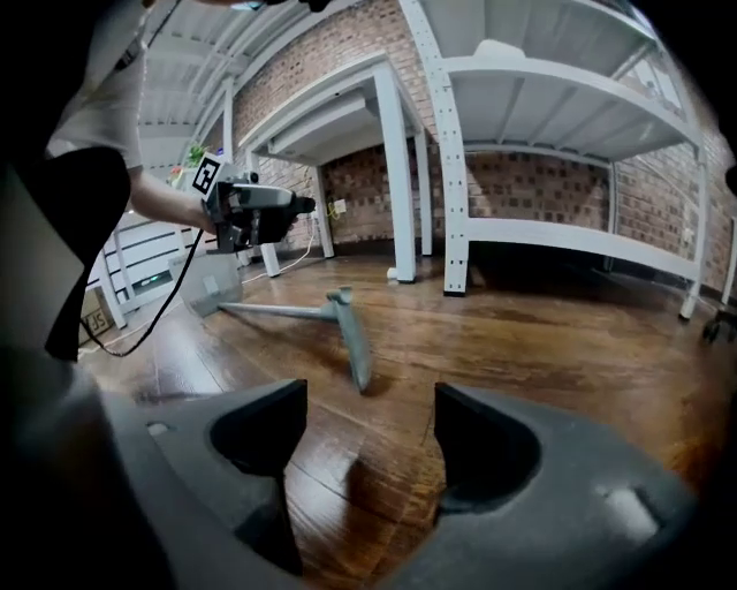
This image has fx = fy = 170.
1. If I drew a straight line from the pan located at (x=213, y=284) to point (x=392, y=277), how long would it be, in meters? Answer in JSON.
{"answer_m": 0.642}
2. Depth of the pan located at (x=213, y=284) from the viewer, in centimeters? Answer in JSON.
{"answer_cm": 49.4}
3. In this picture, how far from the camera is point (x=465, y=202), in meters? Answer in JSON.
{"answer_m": 0.325}
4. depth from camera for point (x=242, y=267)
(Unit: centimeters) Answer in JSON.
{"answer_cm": 162.1}
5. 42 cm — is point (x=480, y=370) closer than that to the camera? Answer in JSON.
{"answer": true}
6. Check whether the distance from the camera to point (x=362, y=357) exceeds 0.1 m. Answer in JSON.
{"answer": true}
